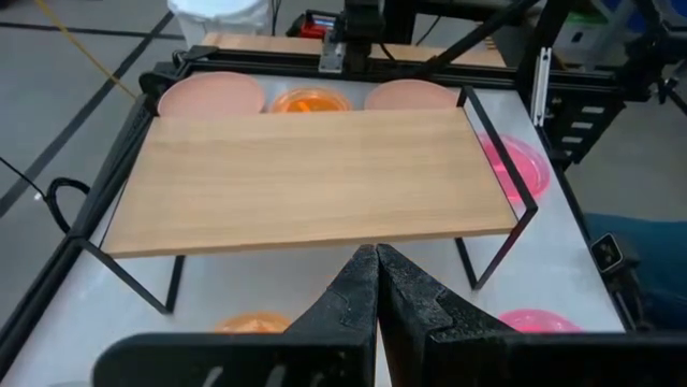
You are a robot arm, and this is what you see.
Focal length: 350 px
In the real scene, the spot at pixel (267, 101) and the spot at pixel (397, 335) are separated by 66.1 centimeters, point to point.
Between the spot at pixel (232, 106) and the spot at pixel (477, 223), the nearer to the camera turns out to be the spot at pixel (477, 223).
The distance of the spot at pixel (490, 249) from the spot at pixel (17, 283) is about 176.4 centimeters.
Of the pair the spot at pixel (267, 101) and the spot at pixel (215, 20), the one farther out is the spot at pixel (215, 20).
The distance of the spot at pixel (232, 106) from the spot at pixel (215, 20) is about 54.0 centimeters.
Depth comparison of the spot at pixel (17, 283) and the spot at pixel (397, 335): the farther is the spot at pixel (17, 283).
